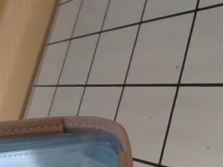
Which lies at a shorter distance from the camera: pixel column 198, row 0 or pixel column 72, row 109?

pixel column 198, row 0

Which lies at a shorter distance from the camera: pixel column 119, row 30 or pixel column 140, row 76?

pixel column 140, row 76

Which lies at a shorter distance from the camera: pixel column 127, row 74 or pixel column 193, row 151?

pixel column 193, row 151

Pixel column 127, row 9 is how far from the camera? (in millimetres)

499

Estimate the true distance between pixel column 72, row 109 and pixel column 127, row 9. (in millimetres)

192

